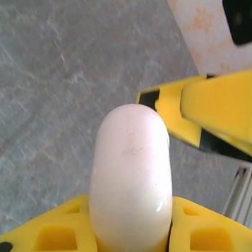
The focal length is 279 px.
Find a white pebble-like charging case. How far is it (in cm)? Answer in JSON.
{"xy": [131, 166], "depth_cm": 6.4}
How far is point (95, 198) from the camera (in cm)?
6.5
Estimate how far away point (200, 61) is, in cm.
68.6
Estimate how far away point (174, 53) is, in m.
0.56
